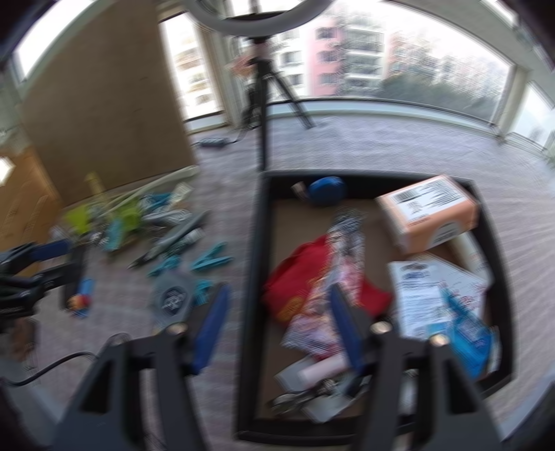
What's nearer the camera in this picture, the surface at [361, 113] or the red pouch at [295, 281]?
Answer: The red pouch at [295, 281].
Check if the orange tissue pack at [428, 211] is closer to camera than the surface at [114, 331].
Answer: Yes.
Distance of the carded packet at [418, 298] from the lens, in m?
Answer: 0.168 meters.
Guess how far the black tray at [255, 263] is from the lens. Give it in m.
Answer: 0.217 meters.
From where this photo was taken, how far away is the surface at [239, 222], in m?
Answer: 0.302 meters.
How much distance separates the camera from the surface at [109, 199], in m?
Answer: 0.341 meters.
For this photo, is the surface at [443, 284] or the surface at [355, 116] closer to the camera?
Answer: The surface at [443, 284].
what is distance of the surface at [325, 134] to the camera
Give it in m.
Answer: 0.390 meters.
